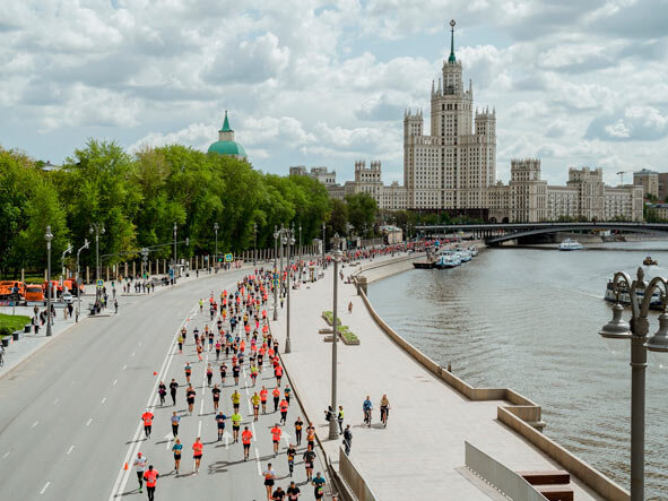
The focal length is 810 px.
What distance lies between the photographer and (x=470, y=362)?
50900 millimetres

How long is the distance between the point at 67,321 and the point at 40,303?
10.2 m

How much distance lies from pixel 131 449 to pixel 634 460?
19714mm

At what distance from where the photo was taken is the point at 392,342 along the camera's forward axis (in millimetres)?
50584

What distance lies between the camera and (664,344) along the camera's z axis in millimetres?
9719

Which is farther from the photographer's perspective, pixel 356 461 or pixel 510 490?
pixel 356 461

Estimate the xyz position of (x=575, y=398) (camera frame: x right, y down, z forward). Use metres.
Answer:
(12.17, 7.45, 40.51)

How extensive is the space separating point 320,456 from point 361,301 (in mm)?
49008

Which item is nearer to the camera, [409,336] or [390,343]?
[390,343]

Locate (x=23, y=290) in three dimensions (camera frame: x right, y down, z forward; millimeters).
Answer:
(-25516, 3251, 66684)

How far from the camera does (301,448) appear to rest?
2731cm

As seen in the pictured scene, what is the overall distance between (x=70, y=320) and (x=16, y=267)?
2279cm

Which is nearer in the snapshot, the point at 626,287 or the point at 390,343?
the point at 626,287

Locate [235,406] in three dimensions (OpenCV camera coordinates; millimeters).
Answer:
(-3608, 5726, 29717)

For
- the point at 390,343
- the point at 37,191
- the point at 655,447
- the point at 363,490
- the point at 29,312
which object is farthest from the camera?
the point at 37,191

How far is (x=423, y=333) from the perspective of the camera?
6486 cm

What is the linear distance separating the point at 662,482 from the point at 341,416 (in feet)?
38.8

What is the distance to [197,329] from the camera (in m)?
48.9

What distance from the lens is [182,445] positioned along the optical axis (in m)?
27.4

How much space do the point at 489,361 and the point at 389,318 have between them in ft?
78.5

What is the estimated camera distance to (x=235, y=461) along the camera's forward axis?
84.6 feet

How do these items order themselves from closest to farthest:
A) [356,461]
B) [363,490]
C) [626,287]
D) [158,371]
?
[626,287], [363,490], [356,461], [158,371]

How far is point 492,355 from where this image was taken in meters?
53.4
